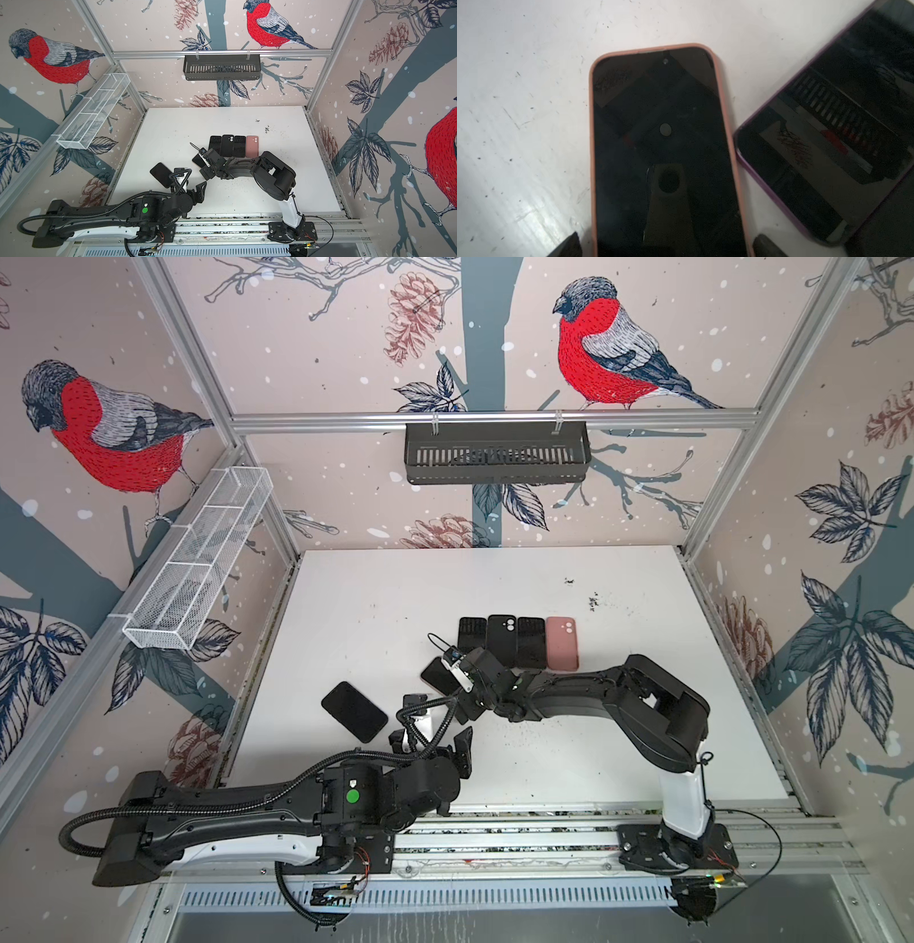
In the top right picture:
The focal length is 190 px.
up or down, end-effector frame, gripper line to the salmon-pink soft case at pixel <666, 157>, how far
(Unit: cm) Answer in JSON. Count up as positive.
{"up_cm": 3.3}

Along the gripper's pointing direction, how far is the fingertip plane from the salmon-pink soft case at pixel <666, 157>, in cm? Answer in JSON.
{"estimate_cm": 2.2}

